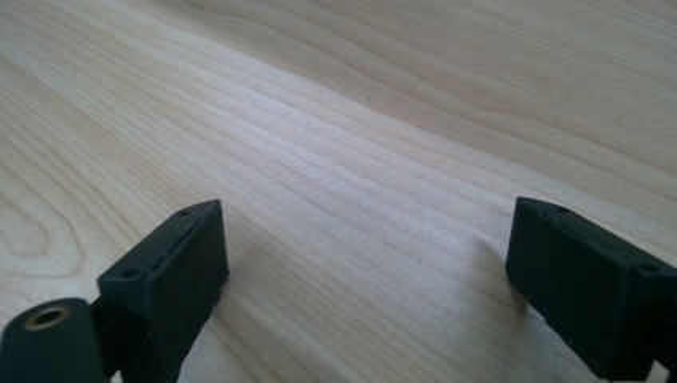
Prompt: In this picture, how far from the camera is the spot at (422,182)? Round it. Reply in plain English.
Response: Its depth is about 5 in.

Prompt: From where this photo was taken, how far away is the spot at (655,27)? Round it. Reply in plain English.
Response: It's 6 in away.

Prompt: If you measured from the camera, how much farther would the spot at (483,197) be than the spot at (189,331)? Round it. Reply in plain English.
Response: Roughly 2 in farther from the camera.

